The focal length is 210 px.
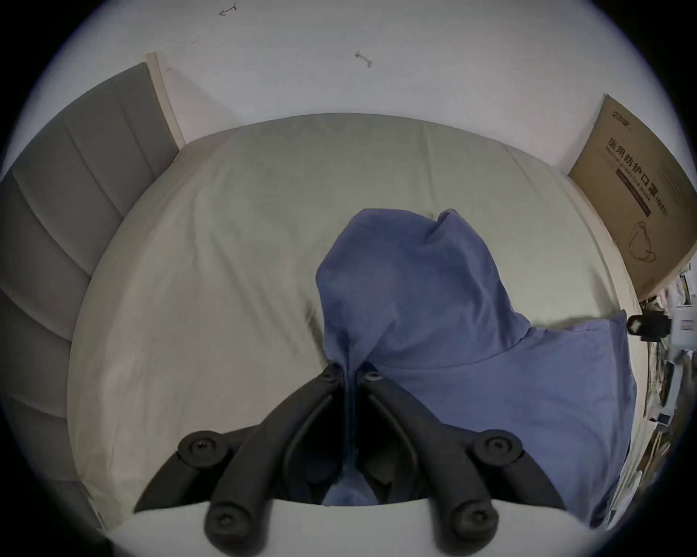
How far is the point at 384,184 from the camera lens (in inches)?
10.22

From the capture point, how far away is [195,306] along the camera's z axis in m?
0.17

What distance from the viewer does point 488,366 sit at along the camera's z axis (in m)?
0.15

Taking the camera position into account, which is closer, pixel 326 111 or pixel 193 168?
pixel 193 168

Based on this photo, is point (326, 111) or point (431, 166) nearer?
point (431, 166)

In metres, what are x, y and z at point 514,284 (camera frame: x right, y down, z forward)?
(0.188, 0.006, 0.186)

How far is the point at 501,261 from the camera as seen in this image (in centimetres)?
20.1

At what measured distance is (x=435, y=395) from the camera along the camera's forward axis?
14.0 cm

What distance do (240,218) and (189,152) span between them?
0.43m

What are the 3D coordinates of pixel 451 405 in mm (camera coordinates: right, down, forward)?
(84, 104, 135)

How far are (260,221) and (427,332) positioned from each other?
0.698ft

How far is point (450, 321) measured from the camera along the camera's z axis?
166 mm

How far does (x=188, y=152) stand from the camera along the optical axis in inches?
15.23

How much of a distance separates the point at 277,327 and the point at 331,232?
11.1 cm

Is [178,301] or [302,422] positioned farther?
[178,301]

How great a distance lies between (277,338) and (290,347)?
0.01 metres

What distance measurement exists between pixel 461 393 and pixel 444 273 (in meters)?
0.11

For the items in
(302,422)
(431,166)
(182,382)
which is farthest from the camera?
(431,166)

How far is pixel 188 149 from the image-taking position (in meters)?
0.40

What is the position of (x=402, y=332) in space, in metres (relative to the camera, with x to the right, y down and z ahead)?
(0.043, 0.043, 0.158)

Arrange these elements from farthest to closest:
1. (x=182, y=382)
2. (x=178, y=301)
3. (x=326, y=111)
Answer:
(x=326, y=111)
(x=178, y=301)
(x=182, y=382)

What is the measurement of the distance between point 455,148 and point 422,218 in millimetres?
301

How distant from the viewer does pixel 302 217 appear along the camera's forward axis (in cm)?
22.5
